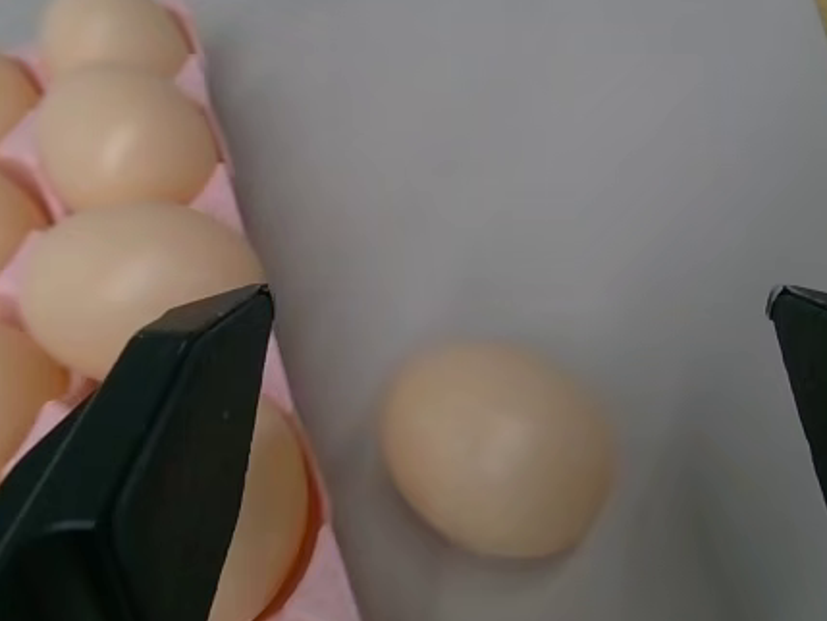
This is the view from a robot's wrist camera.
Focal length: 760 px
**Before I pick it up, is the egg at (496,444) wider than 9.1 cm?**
No.

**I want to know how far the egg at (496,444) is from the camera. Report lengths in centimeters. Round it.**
The egg at (496,444) sits about 13 cm away.

